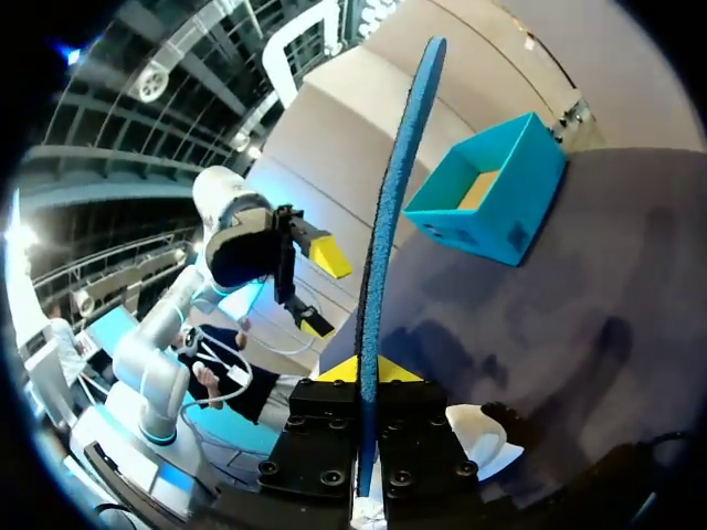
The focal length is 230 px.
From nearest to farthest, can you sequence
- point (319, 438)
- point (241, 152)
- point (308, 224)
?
point (319, 438) → point (308, 224) → point (241, 152)

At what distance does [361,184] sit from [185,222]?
638.5cm

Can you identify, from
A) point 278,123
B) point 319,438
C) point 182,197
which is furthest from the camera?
point 182,197

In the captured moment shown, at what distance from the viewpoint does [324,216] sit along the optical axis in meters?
1.871

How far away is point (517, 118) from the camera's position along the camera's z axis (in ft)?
1.125

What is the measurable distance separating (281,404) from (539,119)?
156.1cm

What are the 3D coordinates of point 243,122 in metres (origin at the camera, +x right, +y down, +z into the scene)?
(-3.305, -3.953, 4.537)

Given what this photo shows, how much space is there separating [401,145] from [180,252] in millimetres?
7849

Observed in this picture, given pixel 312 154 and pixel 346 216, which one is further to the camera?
pixel 346 216

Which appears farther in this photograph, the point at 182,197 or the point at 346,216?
the point at 182,197

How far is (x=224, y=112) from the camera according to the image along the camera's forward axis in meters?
3.919

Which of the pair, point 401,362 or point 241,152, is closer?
point 401,362

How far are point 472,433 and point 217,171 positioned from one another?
522 mm

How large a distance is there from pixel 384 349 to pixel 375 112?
1.544 meters

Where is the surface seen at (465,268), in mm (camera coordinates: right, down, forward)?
(220, -7, 497)

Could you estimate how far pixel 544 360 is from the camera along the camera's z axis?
0.224m

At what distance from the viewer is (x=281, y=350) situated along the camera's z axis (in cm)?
205.4

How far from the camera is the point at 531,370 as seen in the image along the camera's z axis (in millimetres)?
232

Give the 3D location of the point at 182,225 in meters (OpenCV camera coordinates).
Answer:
(-5.474, -1.352, 5.133)

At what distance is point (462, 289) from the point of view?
1.523 feet

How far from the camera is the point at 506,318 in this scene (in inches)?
12.74

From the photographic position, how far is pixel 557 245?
0.294 meters

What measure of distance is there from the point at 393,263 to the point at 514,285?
57.3cm
